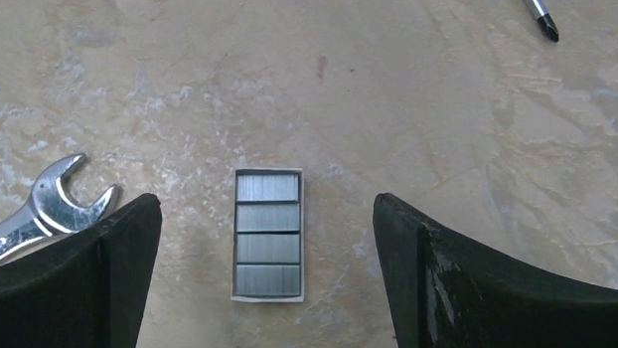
Q: Is the wrench further left than the gripper is? Return a boolean.
A: True
Q: From the camera, how far is the wrench? A rough figure will do. Tell me briefly.
A: About 7 in from the camera.
